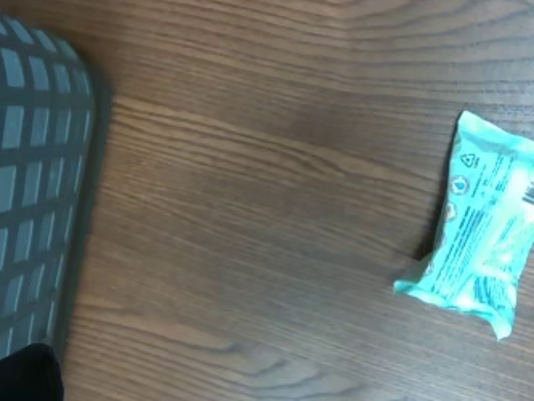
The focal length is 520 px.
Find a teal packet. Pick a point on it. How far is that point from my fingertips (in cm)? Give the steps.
Where the fingertips would meet: pixel (319, 375), depth ≈ 9.5 cm
Teal packet: pixel (512, 182), depth ≈ 32.6 cm
Forward = object depth - fingertip depth = 32.6 - 9.5 = 23.1 cm
Right of the fingertips ≈ 11.8 cm
Down from the fingertips ≈ -4.0 cm
Distance = √(forward² + right² + down²) = √(23.1² + 11.8² + (-4.0)²) = 26.2 cm
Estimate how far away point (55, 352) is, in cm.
41.8
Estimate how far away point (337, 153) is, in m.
0.369
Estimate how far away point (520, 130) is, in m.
0.344
